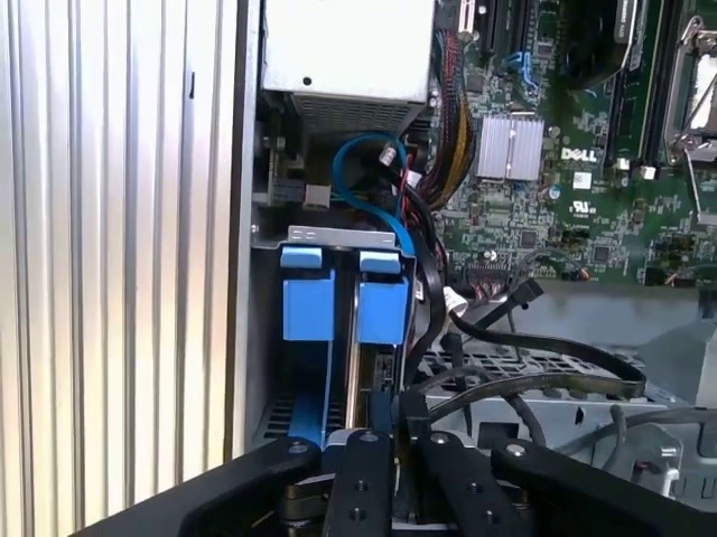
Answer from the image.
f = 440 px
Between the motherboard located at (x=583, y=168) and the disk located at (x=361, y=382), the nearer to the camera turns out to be the disk.
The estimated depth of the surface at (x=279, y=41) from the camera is 0.161 m.
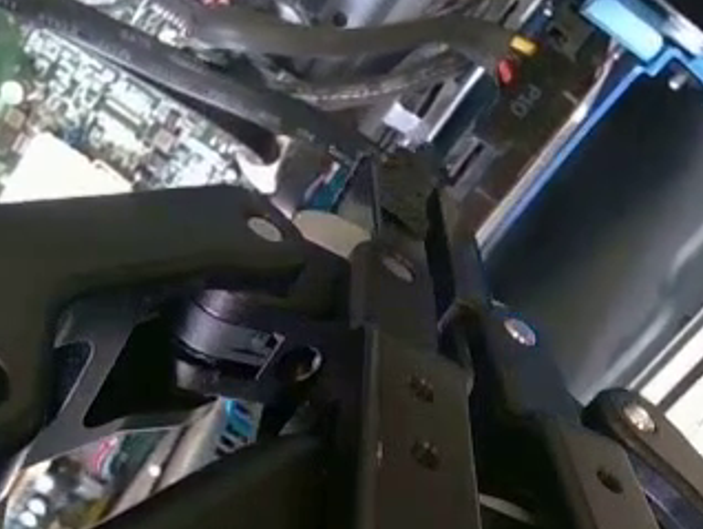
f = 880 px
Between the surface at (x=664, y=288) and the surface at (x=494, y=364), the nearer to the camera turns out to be the surface at (x=494, y=364).
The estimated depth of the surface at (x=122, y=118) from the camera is 0.328 m.
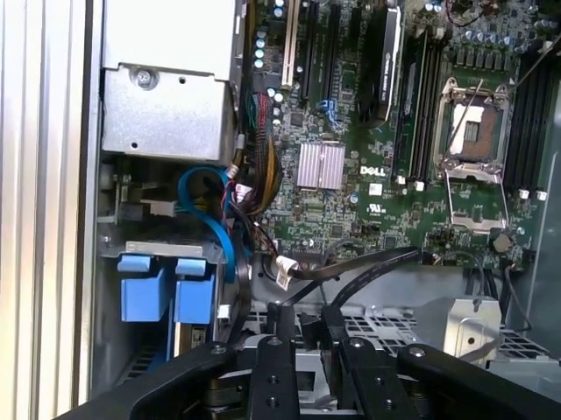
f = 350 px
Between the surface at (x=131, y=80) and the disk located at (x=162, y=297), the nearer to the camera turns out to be the surface at (x=131, y=80).
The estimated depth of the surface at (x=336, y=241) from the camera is 0.351 m.
